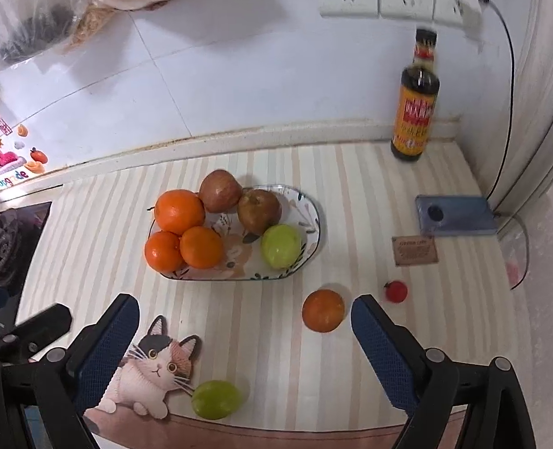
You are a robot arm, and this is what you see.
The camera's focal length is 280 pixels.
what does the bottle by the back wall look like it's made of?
It looks like dark glass or plastic with a paper label.
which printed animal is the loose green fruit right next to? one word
cat
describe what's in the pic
A gripper's view of a striped tabletop with a plate of orange, brown and green fruit, a few loose fruits, a sauce bottle by the tiled wall and a cat picture near the front.
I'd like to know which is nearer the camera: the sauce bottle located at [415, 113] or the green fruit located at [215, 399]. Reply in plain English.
The green fruit is the nearer one.
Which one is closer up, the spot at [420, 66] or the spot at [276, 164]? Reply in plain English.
The spot at [420, 66], it seems.
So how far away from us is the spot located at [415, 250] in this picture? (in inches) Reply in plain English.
15.1 in from the camera.
